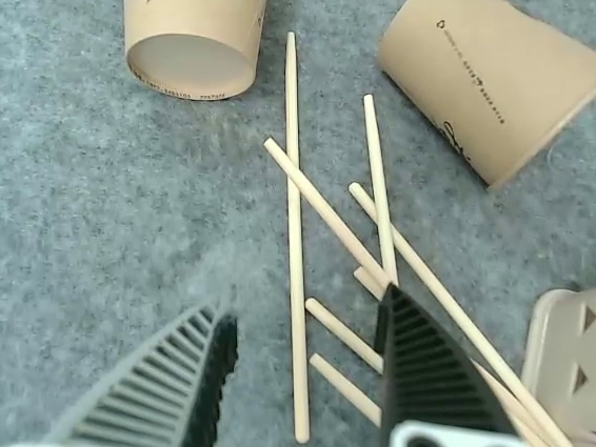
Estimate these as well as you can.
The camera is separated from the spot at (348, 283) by 20.3 centimetres.
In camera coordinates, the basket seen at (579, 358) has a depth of 18.2 centimetres.
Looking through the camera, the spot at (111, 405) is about 8.6 centimetres away.
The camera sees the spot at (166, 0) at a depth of 17.7 centimetres.
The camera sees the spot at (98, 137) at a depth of 20.9 centimetres.
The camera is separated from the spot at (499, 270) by 21.9 centimetres.
